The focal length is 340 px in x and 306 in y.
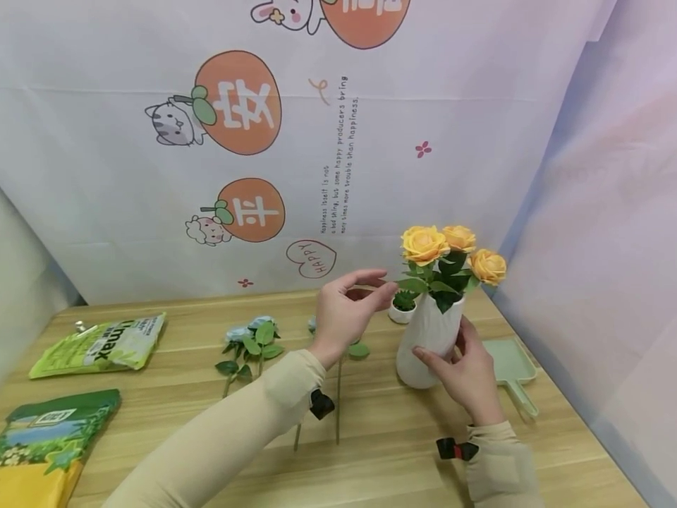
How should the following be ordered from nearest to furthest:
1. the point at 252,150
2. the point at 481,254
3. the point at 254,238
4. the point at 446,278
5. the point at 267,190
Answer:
the point at 481,254 → the point at 446,278 → the point at 252,150 → the point at 267,190 → the point at 254,238

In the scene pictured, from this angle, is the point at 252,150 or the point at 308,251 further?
the point at 308,251

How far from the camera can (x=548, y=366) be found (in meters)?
0.684

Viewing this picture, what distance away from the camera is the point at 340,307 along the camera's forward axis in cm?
44.3

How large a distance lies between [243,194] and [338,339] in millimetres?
358

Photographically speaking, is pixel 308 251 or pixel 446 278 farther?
pixel 308 251

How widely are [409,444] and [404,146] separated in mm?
552

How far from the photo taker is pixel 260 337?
66.7 centimetres

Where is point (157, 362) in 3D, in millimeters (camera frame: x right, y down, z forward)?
(-347, 231, 642)

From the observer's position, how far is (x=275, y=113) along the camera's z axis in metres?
0.522

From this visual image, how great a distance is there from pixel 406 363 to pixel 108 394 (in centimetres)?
50.9

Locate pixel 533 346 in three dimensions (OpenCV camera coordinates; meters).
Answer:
(0.423, 0.223, 0.725)

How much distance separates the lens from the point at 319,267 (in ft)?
2.578

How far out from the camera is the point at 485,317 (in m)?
0.798

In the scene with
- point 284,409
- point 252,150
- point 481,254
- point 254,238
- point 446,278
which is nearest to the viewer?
point 284,409

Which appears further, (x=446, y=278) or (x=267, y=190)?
(x=267, y=190)

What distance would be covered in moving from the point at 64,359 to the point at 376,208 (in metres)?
0.659

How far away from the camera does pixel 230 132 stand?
1.753ft

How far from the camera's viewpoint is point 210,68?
47.0cm

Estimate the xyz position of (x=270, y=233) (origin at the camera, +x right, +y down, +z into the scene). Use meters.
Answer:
(-0.140, -0.047, 0.690)

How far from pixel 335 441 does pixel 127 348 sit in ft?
1.388

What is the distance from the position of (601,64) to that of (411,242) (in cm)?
48.0

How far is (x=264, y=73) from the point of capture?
48.5 cm
